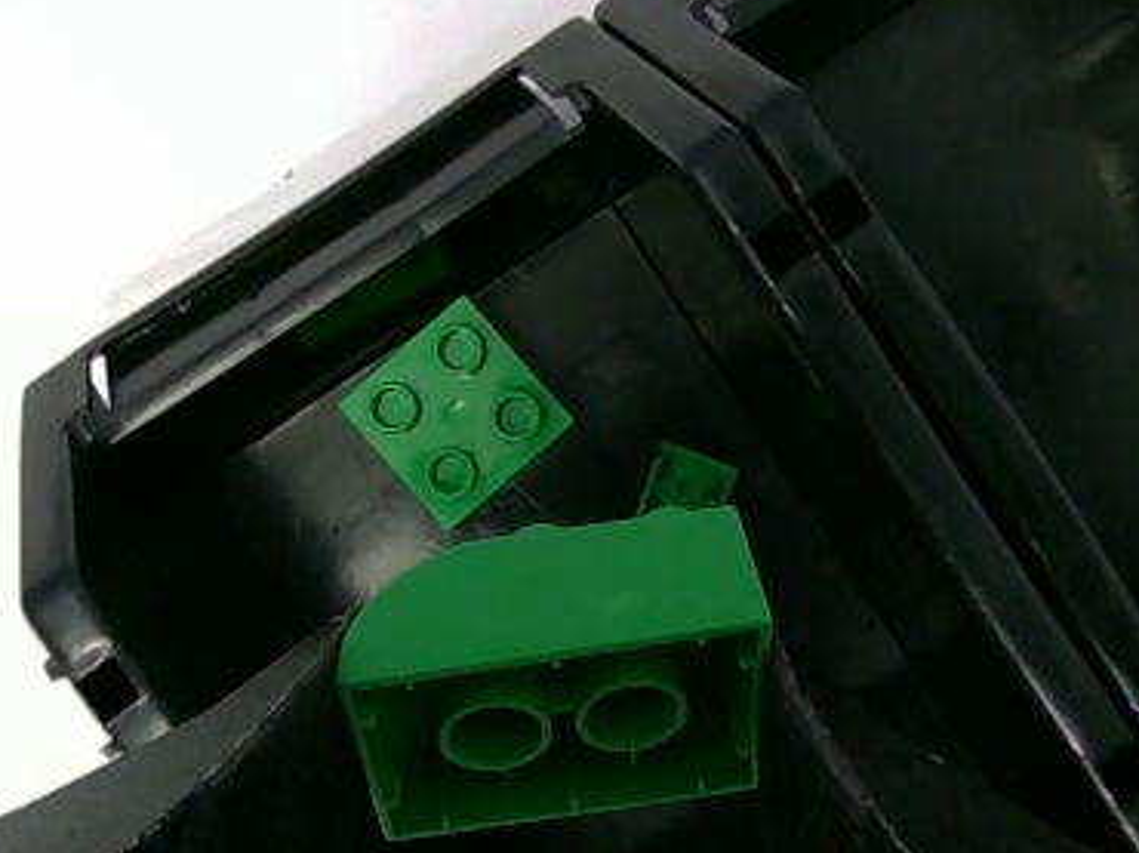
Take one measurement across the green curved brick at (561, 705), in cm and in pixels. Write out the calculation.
Real size ~ 3.5 cm
Endpoints: (537, 527), (577, 813)
Size in the image = sqrt((577 - 537)**2 + (813 - 527)**2) = 289 px
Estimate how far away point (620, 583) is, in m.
0.14
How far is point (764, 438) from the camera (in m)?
0.24
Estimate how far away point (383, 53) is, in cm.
23.7
